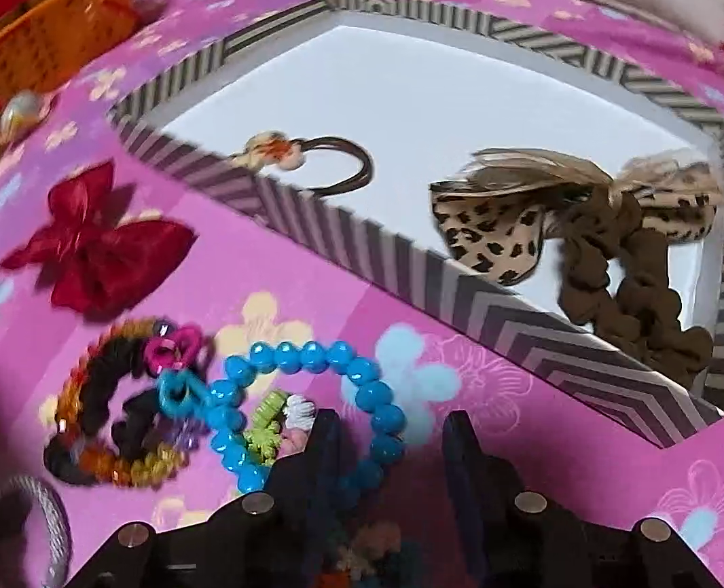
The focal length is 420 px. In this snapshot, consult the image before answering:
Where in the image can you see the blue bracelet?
[310, 379]

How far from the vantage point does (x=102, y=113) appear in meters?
0.29

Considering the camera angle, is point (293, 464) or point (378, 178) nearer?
point (293, 464)

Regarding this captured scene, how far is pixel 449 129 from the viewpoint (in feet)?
0.70

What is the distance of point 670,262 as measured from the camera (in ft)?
0.51

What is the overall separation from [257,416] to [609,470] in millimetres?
115

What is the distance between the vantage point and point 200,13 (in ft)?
1.42

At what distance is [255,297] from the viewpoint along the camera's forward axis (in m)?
0.16

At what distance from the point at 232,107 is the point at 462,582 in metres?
0.28

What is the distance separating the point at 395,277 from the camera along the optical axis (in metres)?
0.14

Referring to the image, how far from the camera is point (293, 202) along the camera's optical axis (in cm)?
14.6

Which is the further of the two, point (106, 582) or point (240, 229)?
point (240, 229)

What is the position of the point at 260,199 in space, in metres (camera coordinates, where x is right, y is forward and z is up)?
(-0.041, 0.162, 0.038)

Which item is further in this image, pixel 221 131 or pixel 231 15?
pixel 231 15

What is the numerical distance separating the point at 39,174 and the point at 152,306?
0.22 m

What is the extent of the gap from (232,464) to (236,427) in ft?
0.05

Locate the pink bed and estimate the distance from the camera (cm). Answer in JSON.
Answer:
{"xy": [616, 480], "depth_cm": 10.9}

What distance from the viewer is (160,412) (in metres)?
0.12

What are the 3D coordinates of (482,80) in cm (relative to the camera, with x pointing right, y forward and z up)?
(7.9, 24.8, 14.5)
